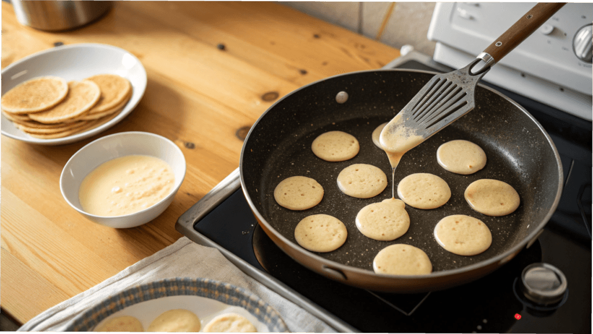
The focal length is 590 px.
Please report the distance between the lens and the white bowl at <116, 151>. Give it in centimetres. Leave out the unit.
58.5

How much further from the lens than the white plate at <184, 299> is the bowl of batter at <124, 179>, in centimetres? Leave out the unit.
10.6

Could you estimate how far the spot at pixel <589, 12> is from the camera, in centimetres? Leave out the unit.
55.4

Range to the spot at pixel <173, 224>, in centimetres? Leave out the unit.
56.4

